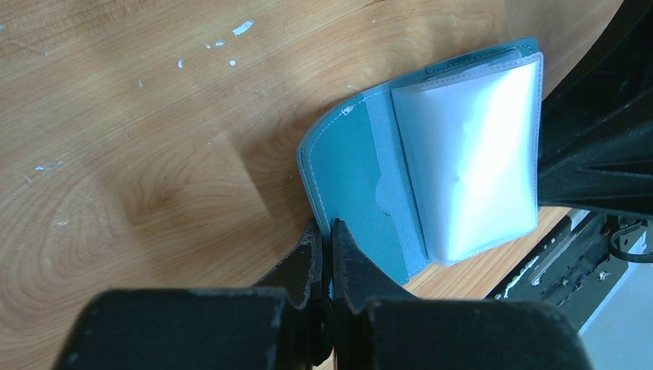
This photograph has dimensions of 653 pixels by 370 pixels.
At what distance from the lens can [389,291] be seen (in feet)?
0.248

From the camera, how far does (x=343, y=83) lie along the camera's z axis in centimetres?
14.7

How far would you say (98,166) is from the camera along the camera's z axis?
10.9 cm

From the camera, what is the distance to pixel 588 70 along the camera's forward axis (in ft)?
0.524

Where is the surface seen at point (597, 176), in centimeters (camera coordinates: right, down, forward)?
(12.5, -0.5, 15.5)

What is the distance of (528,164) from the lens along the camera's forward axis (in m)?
0.149

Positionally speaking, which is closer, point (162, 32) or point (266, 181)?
point (162, 32)

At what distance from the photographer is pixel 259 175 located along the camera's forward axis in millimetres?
137

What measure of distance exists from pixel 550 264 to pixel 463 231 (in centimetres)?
16.0

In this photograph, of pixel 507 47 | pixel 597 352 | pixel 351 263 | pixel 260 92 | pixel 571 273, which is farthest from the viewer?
pixel 597 352

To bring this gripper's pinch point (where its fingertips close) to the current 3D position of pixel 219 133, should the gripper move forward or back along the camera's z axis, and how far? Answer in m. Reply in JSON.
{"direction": "back", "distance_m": 0.024}

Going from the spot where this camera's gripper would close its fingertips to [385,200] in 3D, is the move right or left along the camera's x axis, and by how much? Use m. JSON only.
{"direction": "right", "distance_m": 0.027}

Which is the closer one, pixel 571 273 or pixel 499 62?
pixel 499 62

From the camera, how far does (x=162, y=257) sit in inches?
4.90

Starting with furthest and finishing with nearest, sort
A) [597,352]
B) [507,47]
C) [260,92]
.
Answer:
1. [597,352]
2. [507,47]
3. [260,92]

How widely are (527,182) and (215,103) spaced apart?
0.459 ft

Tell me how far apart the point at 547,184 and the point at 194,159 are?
16.2 centimetres

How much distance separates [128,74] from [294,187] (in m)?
0.073

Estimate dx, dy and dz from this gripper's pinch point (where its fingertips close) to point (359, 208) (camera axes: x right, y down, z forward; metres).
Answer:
(0.014, -0.008, 0.005)

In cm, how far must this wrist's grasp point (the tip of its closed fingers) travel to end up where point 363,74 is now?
7.1

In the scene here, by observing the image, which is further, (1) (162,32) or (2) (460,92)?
(2) (460,92)

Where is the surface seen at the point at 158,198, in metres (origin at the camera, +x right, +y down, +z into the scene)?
(-0.063, 0.004, 0.120)

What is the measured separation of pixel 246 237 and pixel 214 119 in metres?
0.049

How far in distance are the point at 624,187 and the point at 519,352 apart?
0.576 feet

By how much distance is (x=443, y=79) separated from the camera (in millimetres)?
136

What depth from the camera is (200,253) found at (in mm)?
131

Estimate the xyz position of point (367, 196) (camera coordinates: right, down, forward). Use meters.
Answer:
(0.016, 0.004, 0.157)
